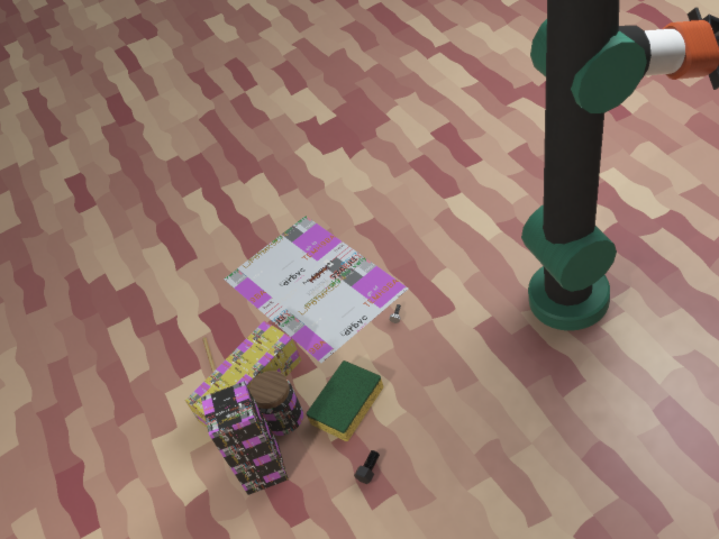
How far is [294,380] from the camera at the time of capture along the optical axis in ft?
4.675

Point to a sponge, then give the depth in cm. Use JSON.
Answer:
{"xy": [345, 400], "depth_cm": 134.1}

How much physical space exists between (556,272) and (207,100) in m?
1.060

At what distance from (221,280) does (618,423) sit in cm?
76.4

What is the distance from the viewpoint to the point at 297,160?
179.5 cm

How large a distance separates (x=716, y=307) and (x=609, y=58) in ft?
1.729

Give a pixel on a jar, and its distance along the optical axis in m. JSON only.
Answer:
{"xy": [276, 402], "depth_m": 1.290}

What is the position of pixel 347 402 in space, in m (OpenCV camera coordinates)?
(-0.019, 0.211, 1.337)

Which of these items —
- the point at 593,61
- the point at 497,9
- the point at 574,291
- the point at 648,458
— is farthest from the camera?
the point at 497,9

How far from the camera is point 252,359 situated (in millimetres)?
1384

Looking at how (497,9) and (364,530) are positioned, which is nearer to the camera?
(364,530)

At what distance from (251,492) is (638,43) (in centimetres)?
84.6

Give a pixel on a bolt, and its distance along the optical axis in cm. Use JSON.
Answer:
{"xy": [366, 468], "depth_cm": 126.4}

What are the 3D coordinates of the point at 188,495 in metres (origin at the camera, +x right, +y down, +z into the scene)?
(-0.270, 0.356, 1.320)

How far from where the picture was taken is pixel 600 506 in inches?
46.67

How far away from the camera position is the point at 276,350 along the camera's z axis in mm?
1386

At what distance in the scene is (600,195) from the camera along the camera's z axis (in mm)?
1561

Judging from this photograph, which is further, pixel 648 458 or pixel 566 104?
pixel 648 458

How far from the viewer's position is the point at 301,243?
1.632 metres

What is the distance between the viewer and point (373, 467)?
4.194 ft
